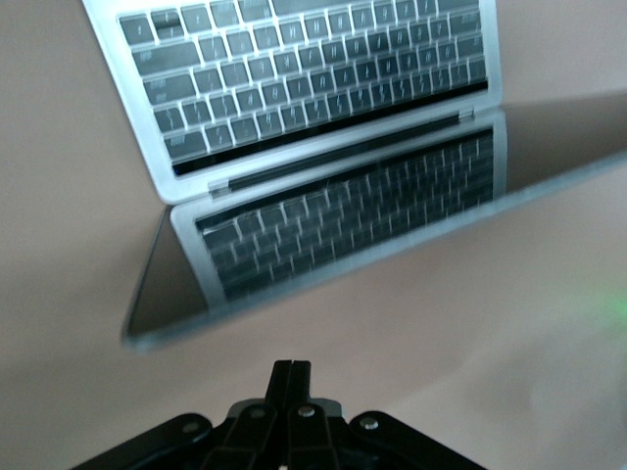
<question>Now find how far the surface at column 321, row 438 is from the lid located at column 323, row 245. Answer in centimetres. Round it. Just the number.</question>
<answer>15</answer>
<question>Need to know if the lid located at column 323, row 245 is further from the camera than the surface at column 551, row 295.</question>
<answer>no</answer>
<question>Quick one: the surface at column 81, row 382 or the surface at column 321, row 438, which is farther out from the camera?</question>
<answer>surface at column 81, row 382</answer>
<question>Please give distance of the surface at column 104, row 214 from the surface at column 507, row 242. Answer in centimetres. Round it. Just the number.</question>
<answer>37</answer>
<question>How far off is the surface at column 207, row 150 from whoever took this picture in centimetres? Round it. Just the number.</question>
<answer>26</answer>
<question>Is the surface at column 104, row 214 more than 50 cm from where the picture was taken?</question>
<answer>no</answer>
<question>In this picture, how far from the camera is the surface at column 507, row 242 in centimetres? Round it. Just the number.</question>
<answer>39</answer>
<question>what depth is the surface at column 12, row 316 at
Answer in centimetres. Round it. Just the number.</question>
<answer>25</answer>
